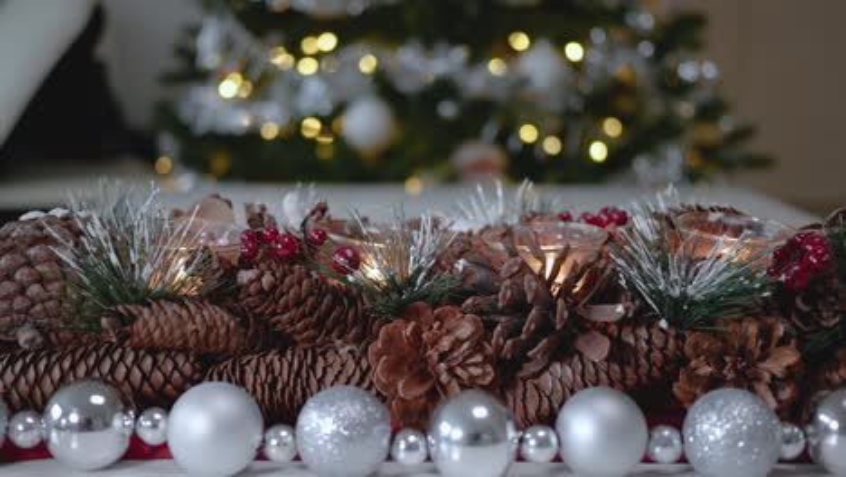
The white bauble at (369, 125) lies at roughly 82.0 inches from the camera.
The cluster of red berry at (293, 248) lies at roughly 37.4 inches from the camera.
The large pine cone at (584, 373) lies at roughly 35.5 inches from the camera.
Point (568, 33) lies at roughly 85.6 inches from the camera.
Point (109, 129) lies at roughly 93.3 inches from the camera.
